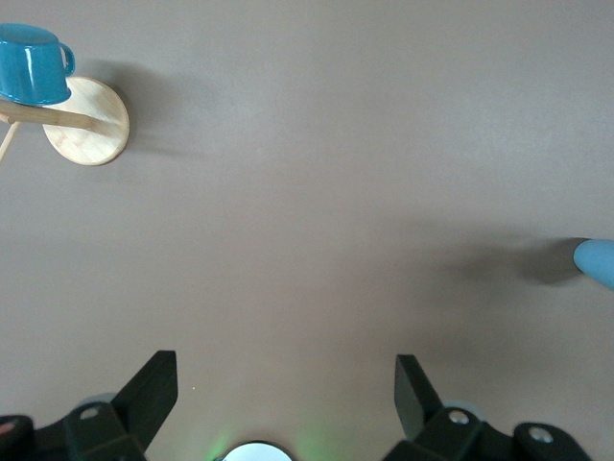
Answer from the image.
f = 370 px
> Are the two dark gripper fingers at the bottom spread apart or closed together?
They are spread apart, with a wide gap between them.
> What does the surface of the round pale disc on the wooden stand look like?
It has a light, streaky wood-grain look.
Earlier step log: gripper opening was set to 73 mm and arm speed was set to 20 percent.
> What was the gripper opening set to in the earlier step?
The gripper opening was set to 73 mm.
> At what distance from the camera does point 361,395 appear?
About 66.2 cm from the camera.
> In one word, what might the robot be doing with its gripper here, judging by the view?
Reaching
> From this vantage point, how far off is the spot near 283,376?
Roughly 65.7 cm from the viewpoint.
